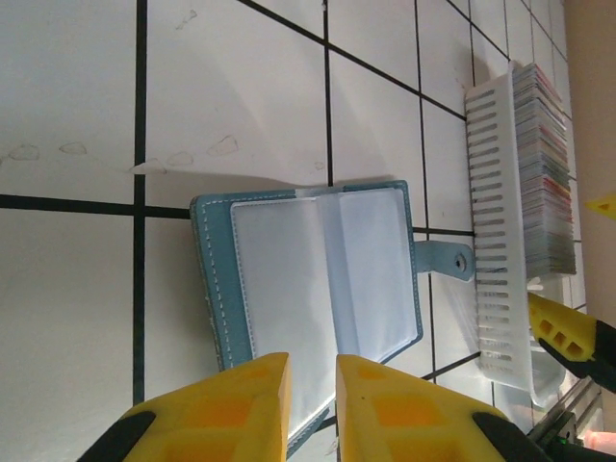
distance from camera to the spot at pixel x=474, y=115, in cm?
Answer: 32.0 centimeters.
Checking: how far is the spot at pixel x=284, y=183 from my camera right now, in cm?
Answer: 18.0 centimeters.
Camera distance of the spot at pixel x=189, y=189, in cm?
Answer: 14.7 centimeters.
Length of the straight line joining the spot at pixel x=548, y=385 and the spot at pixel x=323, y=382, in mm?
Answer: 246 millimeters.
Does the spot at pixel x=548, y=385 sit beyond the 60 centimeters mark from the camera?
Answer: No.
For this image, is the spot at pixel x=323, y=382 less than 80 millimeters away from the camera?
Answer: No.
